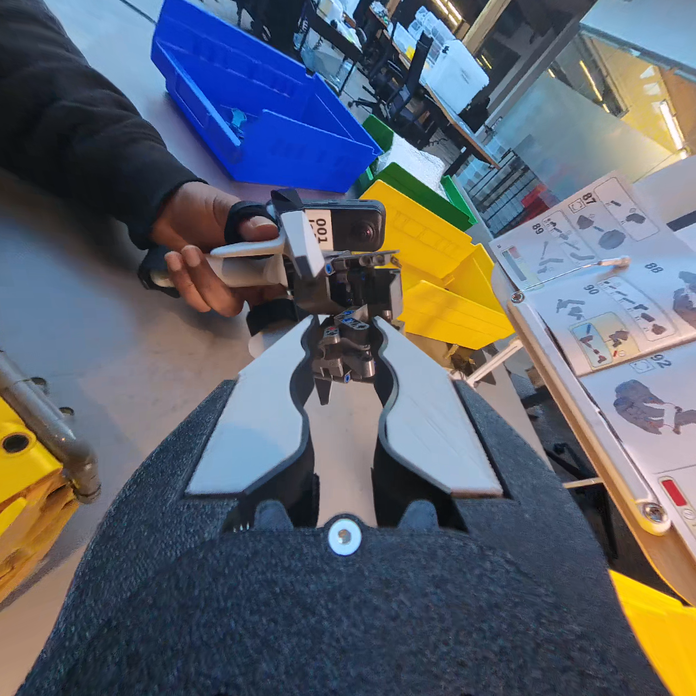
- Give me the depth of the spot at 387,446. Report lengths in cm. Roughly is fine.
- I'd estimate 7 cm.
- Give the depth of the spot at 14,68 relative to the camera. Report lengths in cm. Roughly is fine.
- Depth: 20 cm.
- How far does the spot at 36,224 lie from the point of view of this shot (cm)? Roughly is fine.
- Maybe 23 cm.
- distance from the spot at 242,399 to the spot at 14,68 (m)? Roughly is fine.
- My estimate is 0.31 m.
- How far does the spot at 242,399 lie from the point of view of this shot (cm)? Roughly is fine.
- The camera is 9 cm from the spot at 242,399.
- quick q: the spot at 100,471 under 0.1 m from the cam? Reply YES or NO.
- NO
